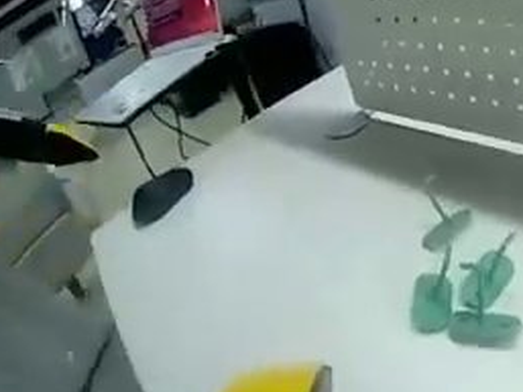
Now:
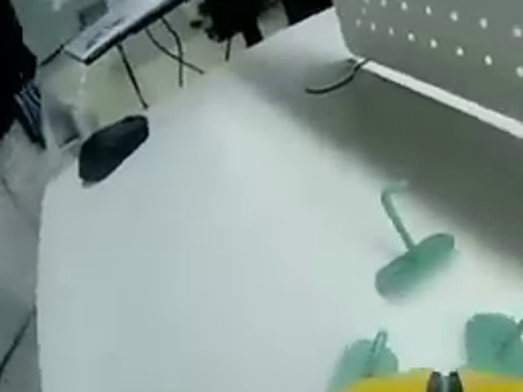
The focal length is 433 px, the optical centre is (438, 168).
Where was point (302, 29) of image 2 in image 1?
[308, 92]
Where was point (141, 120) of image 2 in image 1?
[183, 173]
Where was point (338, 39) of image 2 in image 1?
[347, 96]
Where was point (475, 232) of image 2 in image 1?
[490, 212]
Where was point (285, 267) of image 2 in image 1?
[354, 251]
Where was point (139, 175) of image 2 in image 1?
[195, 215]
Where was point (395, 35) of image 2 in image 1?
[402, 89]
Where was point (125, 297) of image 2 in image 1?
[214, 298]
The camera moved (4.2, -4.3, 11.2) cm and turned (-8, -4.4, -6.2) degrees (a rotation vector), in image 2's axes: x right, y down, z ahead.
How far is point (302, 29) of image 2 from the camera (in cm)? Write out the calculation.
Same point in image 1: (308, 92)
Lens distortion: too large to triangulate
Depth ≈ 52.9 cm
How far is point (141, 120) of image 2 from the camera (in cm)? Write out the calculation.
Same point in image 1: (183, 173)
Lens distortion: too large to triangulate
Depth ≈ 39.2 cm
